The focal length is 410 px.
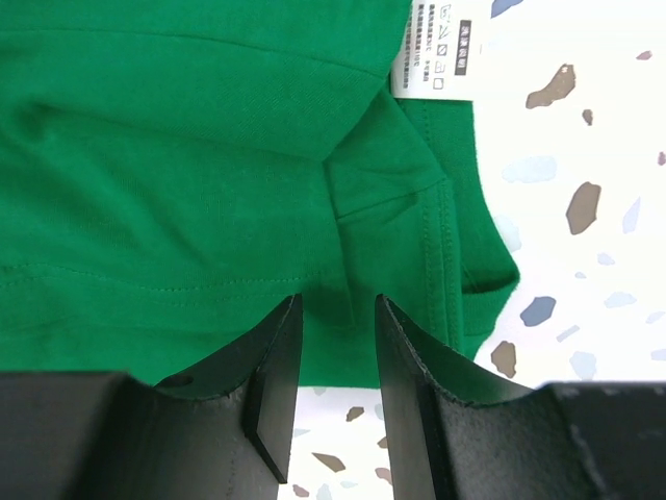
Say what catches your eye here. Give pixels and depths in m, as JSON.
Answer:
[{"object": "speckled table", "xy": [583, 125], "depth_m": 0.147}, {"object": "white label", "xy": [432, 68], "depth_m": 0.140}]

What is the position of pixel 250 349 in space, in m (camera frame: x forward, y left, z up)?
(0.093, 0.021, -0.021)

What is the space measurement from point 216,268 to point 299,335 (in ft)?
0.144

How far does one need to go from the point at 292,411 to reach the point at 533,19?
148 mm

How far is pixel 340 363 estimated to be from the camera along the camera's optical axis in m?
0.171

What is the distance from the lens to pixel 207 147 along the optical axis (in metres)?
0.143

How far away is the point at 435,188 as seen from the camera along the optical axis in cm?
14.2

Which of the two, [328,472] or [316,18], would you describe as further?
[328,472]

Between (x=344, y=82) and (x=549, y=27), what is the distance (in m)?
0.074

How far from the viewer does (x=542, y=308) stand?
17.1 centimetres

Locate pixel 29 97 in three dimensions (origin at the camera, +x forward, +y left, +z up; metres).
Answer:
(0.126, 0.097, 0.049)

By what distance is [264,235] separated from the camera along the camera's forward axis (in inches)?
5.91

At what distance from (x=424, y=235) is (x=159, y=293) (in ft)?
0.333

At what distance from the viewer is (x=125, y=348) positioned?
167 mm

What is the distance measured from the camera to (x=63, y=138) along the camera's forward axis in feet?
0.456

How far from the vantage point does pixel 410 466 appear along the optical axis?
0.246 ft

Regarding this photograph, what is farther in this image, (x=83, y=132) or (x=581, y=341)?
(x=581, y=341)

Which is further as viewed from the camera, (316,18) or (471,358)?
(471,358)
